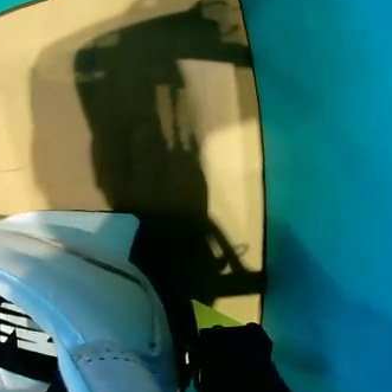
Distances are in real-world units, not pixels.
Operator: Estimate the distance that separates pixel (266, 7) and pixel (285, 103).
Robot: 6.4 centimetres.
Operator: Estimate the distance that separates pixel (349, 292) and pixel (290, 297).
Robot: 4.8 centimetres.
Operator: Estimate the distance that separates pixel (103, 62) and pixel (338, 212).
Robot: 15.2 centimetres.
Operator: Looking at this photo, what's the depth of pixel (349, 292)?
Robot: 7.2 centimetres.
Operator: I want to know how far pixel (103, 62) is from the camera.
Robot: 13.5 centimetres.
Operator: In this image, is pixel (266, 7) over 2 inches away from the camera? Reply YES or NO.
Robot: YES.
